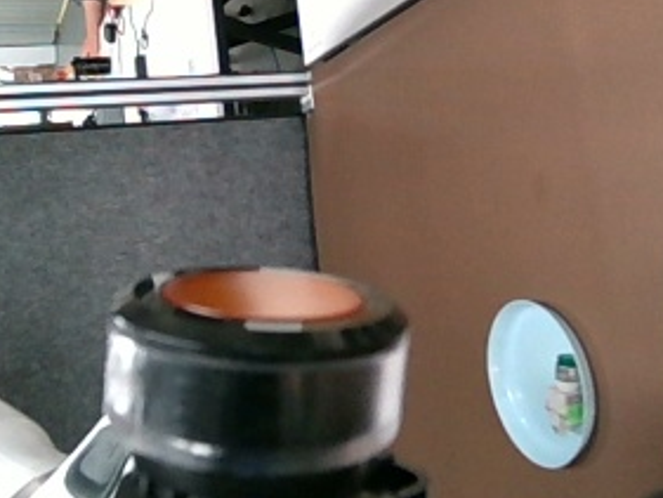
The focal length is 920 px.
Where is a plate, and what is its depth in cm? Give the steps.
Location: (532, 336)
Endpoints: (516, 300), (565, 465)
Apparent size = √((565 - 516)² + (465 - 300)²) = 172 px
True size ≈ 18.4 cm
Distance = focal length × true size / apparent size = 920 × 18.4 / 172 = 98.4 cm
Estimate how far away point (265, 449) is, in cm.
10.4
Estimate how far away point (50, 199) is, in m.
1.505
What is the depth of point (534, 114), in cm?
101.9
